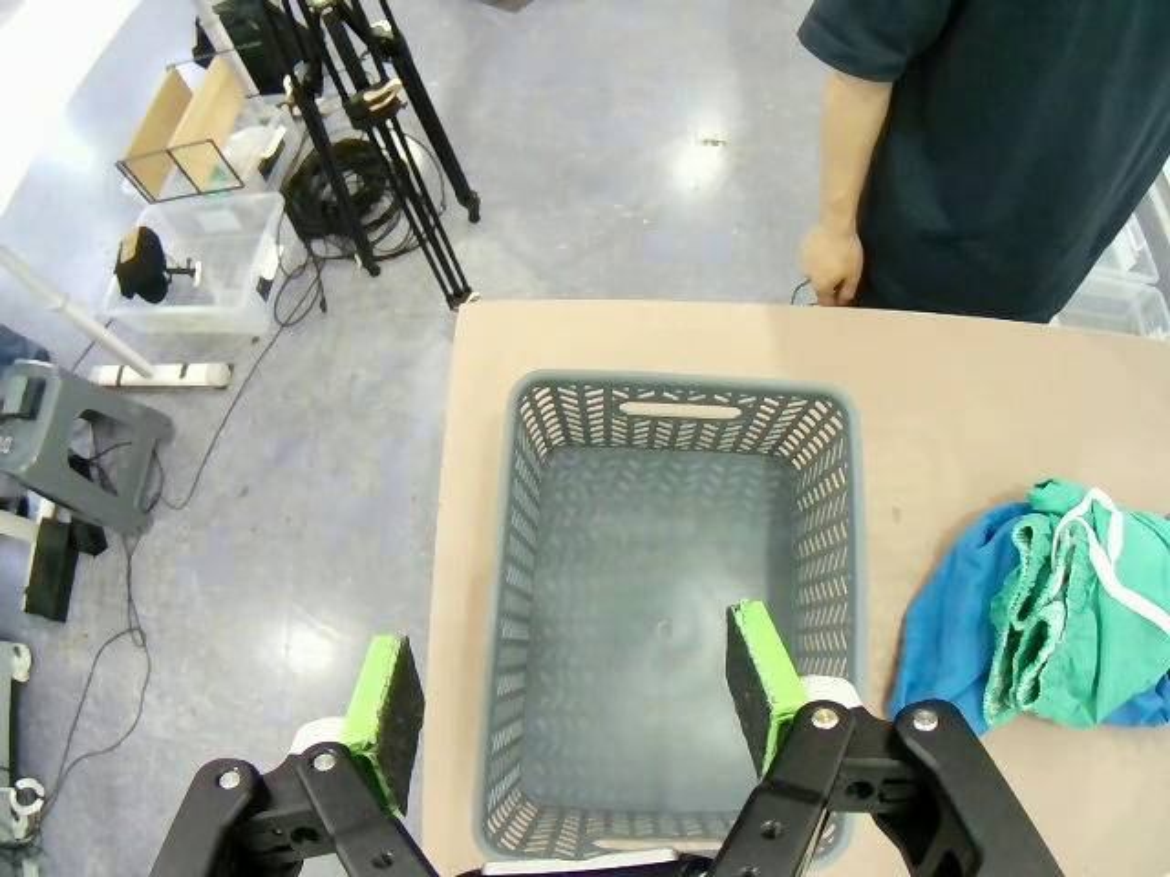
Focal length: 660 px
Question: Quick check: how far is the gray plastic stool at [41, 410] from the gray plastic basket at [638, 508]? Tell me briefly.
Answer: Around 137.1 centimeters.

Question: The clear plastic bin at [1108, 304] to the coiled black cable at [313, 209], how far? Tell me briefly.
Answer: Estimated: 231.3 centimeters.

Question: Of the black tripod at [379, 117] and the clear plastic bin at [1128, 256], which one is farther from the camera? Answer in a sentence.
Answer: The clear plastic bin, it's more distant.

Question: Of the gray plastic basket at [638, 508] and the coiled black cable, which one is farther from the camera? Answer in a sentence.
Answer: It's the coiled black cable.

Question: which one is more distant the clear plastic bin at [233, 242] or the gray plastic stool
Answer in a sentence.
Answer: The clear plastic bin sits farther back.

